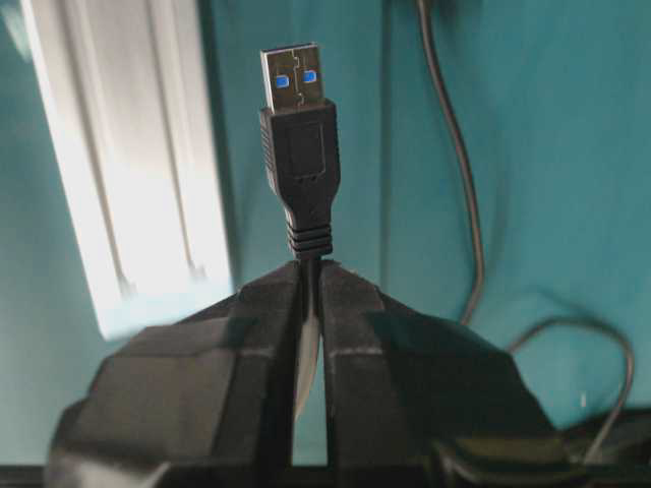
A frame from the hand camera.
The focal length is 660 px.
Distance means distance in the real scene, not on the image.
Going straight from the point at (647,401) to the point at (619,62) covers 0.274 m.
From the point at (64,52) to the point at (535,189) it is 0.253 m.
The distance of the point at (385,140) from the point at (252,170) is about 0.067 m.
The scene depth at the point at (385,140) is 0.324 m.
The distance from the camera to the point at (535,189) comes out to 0.371 m.
